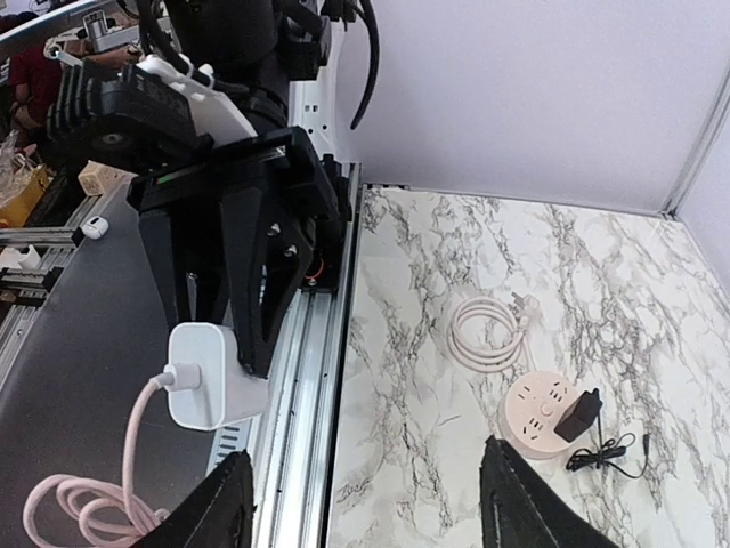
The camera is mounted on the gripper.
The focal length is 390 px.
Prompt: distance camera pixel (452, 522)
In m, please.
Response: 0.333 m

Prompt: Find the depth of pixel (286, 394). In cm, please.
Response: 43.3 cm

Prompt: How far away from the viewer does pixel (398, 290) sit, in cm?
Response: 53.6 cm

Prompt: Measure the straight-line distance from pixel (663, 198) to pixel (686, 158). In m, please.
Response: 0.115 m

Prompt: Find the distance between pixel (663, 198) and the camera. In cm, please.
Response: 71.5 cm

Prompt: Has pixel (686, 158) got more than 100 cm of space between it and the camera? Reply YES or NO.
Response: NO

